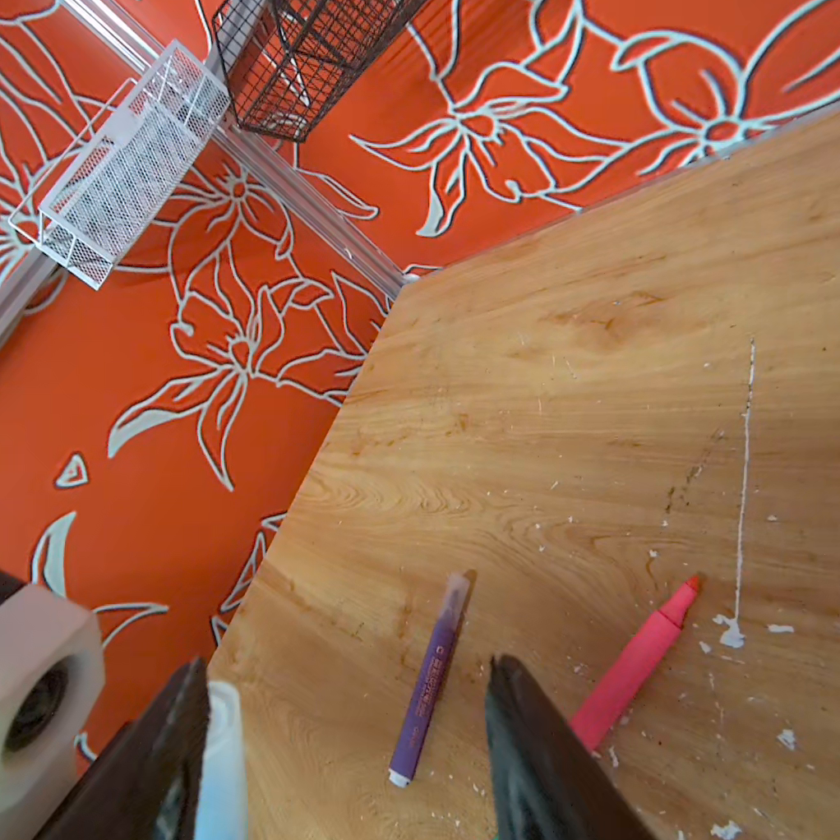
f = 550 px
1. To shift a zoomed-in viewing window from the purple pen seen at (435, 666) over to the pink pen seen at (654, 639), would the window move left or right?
Right
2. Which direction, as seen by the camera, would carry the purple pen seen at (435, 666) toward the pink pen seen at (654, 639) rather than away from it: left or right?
Right
